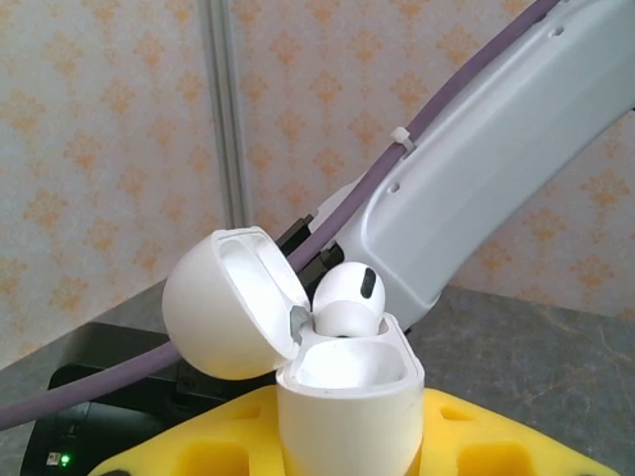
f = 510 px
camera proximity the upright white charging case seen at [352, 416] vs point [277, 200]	The upright white charging case seen at [352, 416].
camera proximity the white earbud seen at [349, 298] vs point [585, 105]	The white earbud seen at [349, 298].
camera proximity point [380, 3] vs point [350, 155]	Point [380, 3].
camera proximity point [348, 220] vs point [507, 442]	Point [507, 442].
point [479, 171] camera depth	20.5 centimeters.
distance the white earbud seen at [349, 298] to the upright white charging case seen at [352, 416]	2.4 centimeters.
